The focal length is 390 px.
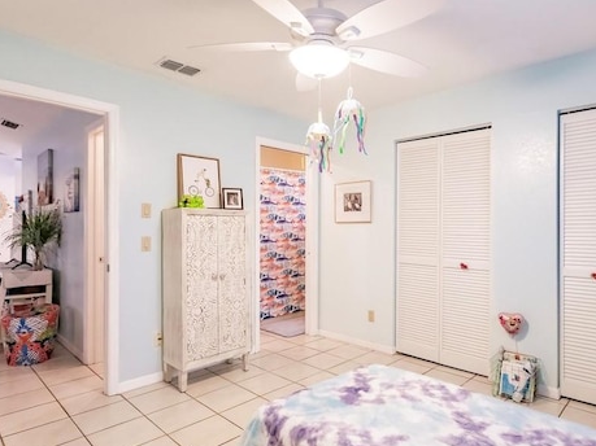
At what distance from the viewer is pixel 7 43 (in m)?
2.67

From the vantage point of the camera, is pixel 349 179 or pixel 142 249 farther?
pixel 349 179

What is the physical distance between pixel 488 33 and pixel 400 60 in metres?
0.91

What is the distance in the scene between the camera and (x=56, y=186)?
4746 millimetres

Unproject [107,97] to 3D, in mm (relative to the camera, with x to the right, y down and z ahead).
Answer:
(-1404, -932, 3078)

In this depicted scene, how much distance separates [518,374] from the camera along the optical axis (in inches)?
104

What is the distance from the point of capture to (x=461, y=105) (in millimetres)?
3214

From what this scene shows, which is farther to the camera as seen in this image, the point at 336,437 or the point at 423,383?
the point at 423,383

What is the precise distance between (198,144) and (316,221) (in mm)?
1608

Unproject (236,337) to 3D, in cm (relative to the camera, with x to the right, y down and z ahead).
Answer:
(-51, 100, 340)

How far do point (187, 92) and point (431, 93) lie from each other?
2.17m

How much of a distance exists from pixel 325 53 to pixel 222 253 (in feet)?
6.77

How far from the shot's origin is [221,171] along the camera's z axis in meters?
3.72

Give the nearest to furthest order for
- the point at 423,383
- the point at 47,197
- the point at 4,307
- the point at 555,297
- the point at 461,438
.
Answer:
1. the point at 461,438
2. the point at 423,383
3. the point at 555,297
4. the point at 4,307
5. the point at 47,197

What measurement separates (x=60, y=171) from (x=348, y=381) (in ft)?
13.6

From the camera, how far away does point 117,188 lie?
10.2 ft

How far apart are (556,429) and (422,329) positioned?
2.11 meters

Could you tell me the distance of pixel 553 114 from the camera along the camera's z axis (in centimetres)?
268

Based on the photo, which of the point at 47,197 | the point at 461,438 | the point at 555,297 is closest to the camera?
the point at 461,438

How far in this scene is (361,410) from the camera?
5.45 feet

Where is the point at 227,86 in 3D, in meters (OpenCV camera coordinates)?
(-0.59, -1.18, 3.44)

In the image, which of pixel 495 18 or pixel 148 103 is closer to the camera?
pixel 495 18

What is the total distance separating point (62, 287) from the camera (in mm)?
4411
